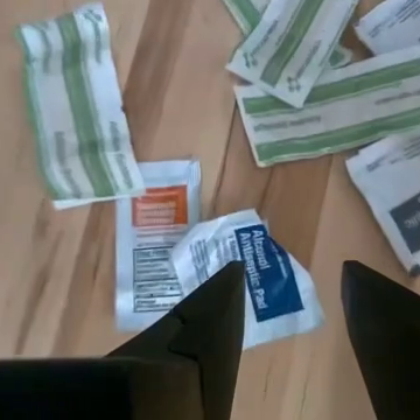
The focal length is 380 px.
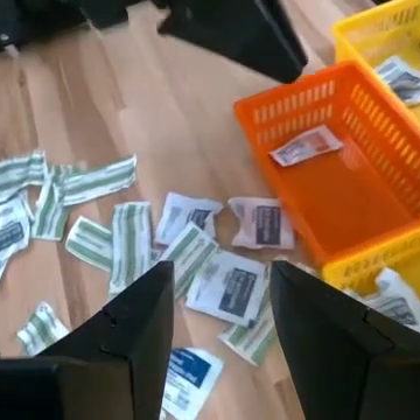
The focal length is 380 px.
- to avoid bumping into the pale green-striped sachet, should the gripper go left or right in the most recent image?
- right
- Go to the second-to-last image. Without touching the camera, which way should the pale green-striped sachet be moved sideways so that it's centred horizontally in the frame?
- left
